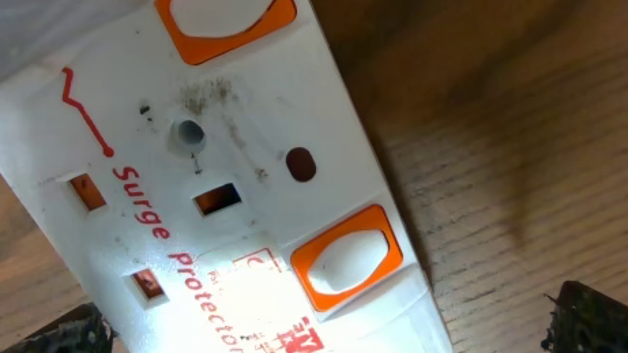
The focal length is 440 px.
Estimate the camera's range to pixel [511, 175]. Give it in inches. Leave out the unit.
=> 4
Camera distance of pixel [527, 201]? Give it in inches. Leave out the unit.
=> 4
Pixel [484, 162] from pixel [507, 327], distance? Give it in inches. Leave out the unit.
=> 2
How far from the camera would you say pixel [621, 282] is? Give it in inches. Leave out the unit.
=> 5
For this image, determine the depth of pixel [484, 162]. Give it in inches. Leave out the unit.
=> 4
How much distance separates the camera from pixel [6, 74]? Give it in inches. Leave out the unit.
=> 3
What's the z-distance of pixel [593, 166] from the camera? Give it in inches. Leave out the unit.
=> 4
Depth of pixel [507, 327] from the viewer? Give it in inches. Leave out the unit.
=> 5
